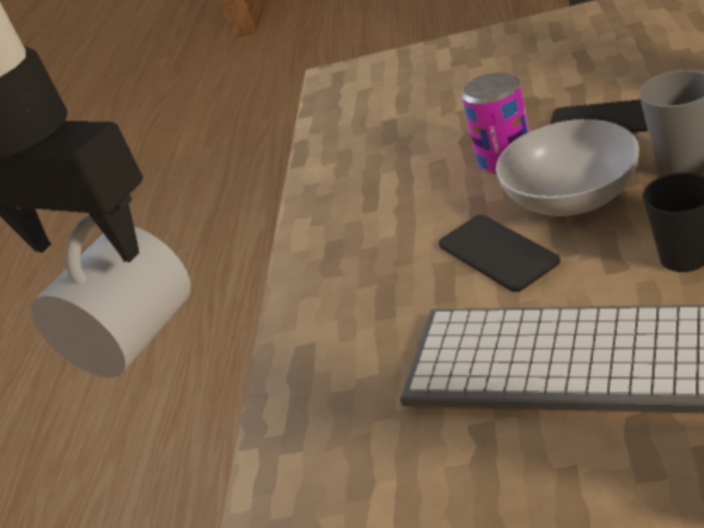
Report the depth value at the phone at 499,253.
[a] 627.1 cm [b] 341.1 cm [c] 185.6 cm [d] 100.9 cm
=> d
Which has the lower depth value, the cup at 685,228 or point 492,51?
[a] the cup at 685,228 [b] point 492,51
=> a
Quick check: how far is the cup at 685,228 from point 516,167?
[a] 72.8 cm [b] 27.7 cm [c] 17.1 cm [d] 44.9 cm
=> b
Can you estimate how far point 463,275 is from the phone at 499,253?
[a] 4.8 cm [b] 2.4 cm
=> a
Is point 479,370 nearer to the point the photo was taken from than point 505,242?
[a] Yes [b] No
=> a
